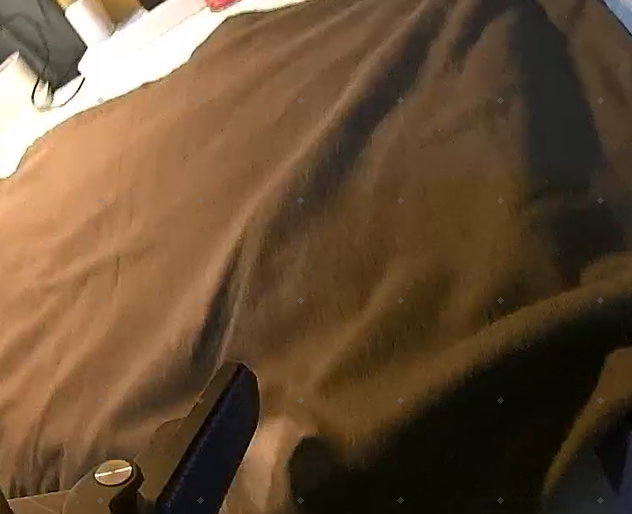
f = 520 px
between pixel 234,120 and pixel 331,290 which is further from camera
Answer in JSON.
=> {"value": "pixel 234,120"}
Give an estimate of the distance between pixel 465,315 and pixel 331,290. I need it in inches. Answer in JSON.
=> {"value_in": 2}
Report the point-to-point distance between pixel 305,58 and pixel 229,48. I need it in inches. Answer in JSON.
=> {"value_in": 3}
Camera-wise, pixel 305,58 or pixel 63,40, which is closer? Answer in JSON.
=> {"value": "pixel 305,58"}
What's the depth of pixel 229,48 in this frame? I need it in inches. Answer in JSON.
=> {"value_in": 12}
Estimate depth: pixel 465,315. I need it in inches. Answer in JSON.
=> {"value_in": 5}
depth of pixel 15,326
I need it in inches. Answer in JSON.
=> {"value_in": 10}
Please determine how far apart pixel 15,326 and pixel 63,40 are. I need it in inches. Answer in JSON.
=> {"value_in": 16}
